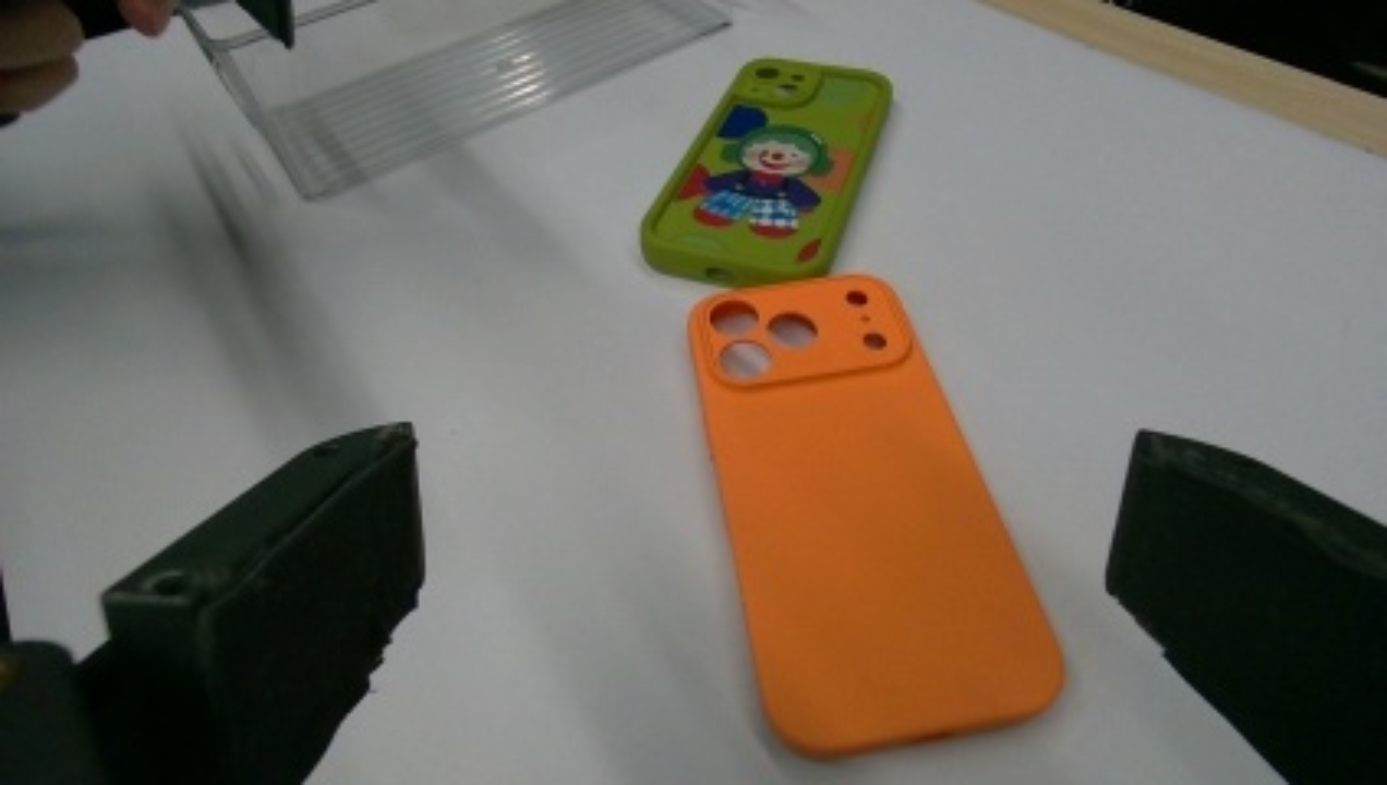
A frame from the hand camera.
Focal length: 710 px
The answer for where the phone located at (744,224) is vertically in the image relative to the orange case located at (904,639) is up.
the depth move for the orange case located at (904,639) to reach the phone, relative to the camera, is farther
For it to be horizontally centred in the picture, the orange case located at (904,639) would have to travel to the left.
